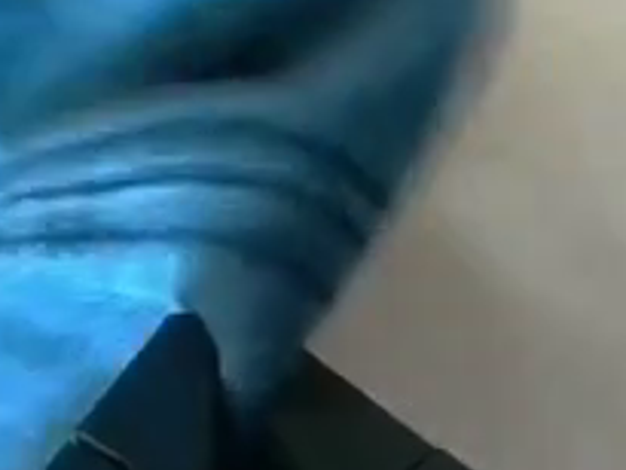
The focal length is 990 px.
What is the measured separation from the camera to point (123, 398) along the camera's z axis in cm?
8.3

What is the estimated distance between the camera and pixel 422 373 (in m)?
0.21

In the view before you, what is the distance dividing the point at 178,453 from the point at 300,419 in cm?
1.2

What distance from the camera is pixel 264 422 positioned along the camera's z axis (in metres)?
0.09

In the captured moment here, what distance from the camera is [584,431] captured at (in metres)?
0.20

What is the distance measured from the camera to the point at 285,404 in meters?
0.09

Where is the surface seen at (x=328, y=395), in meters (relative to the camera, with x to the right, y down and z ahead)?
(0.001, 0.014, 0.087)

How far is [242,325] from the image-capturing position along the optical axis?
4.16 inches

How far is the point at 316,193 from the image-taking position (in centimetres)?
11.9

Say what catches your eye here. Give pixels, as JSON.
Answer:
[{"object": "hat", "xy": [80, 10]}]

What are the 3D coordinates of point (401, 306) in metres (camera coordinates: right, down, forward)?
(0.017, 0.015, 0.214)

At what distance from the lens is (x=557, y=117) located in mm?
218
